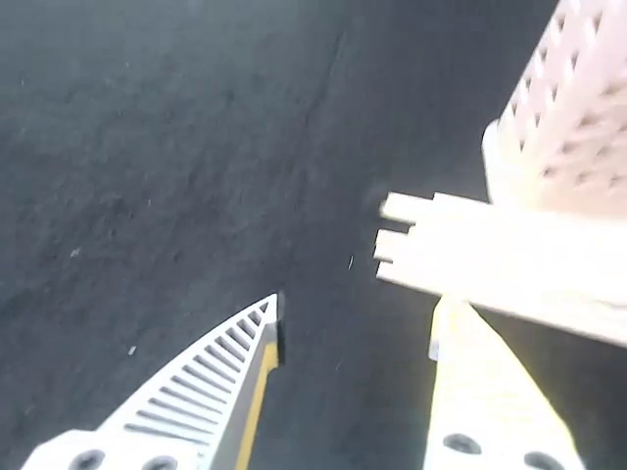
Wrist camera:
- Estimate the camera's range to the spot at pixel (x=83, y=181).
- 23.6 cm
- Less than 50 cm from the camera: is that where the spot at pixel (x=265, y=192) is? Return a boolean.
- true
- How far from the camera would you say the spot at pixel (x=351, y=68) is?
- 27.9 cm
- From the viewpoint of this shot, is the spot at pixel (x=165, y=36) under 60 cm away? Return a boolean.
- true
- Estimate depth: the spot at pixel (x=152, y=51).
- 27.7 cm
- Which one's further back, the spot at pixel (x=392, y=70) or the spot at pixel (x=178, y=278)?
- the spot at pixel (x=392, y=70)
